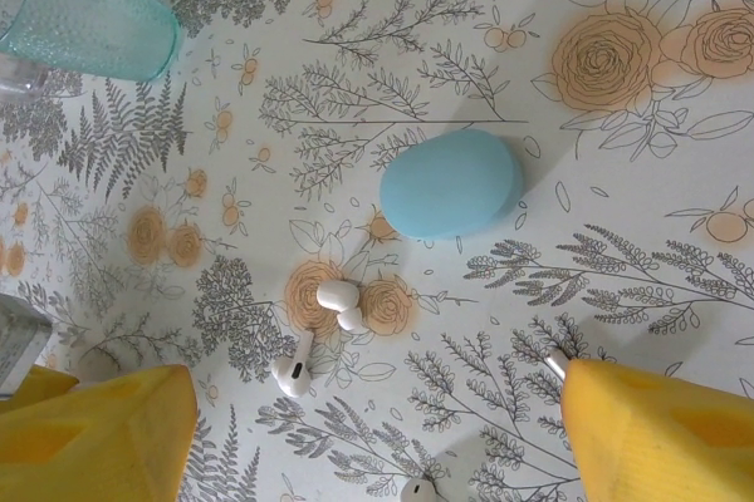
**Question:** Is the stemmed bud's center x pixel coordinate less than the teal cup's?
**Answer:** no

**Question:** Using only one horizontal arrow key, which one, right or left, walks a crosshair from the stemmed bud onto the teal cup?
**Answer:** left

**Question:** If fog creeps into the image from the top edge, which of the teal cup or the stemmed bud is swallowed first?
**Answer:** the teal cup

